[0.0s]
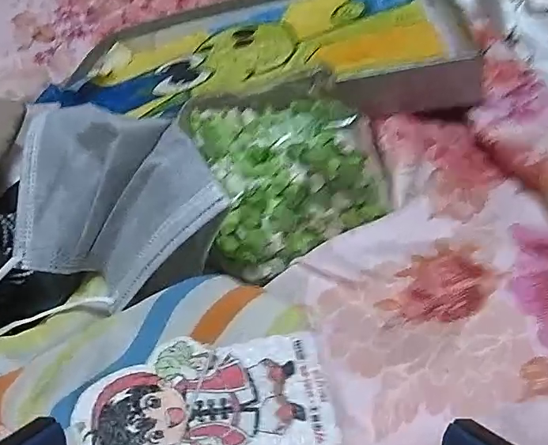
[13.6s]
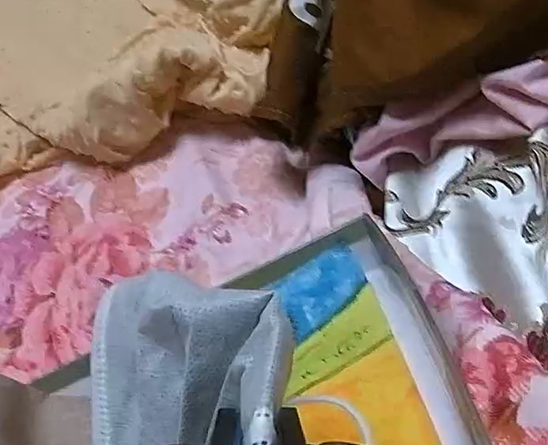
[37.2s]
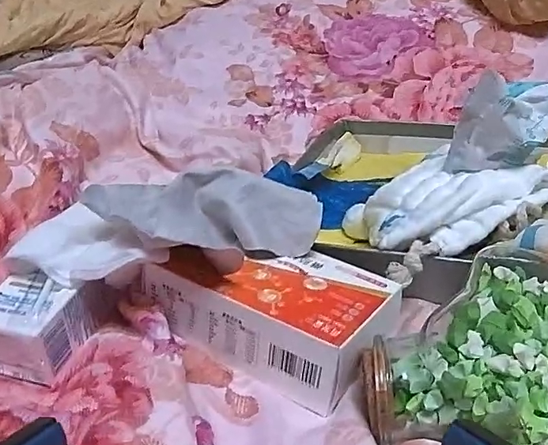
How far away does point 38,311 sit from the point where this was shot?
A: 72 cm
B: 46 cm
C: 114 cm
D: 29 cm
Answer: D
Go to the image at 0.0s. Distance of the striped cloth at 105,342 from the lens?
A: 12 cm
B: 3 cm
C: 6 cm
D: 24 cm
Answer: D
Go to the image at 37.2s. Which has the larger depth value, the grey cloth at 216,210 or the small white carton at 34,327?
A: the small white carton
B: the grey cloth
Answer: B
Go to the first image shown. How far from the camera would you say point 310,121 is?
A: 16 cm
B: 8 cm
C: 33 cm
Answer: C
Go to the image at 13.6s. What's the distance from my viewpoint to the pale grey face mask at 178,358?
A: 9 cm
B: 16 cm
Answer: B
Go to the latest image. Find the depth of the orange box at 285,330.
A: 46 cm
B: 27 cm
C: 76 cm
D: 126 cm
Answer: B
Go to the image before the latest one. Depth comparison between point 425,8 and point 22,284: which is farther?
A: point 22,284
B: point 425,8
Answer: A
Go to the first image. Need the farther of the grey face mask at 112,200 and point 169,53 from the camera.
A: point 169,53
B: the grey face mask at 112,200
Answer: A
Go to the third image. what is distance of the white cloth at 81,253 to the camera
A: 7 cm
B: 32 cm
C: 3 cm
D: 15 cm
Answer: B
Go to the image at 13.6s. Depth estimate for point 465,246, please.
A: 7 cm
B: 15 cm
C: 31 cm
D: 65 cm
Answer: C
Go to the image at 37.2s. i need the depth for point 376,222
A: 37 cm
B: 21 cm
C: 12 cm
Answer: A
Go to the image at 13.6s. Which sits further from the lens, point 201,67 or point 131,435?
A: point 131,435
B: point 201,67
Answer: B
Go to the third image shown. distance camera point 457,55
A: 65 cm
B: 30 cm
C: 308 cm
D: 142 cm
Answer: A
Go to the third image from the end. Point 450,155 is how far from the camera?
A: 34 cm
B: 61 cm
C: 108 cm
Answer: A
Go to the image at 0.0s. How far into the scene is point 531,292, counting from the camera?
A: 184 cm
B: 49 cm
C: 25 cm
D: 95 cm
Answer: C
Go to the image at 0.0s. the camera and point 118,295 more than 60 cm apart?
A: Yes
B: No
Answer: B
